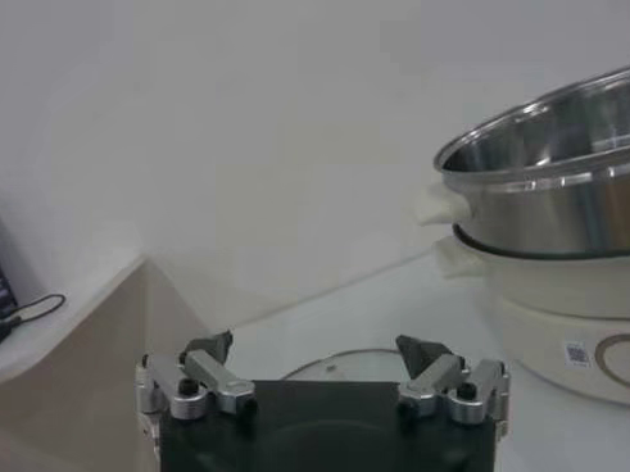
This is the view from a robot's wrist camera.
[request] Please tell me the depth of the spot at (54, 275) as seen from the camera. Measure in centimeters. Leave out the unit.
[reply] 79.4
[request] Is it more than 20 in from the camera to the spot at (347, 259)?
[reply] yes
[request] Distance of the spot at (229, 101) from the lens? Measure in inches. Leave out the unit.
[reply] 27.7
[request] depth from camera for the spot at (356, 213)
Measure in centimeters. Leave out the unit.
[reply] 75.1
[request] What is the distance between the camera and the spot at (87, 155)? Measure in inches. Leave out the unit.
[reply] 28.8
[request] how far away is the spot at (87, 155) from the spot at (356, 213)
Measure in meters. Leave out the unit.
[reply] 0.484
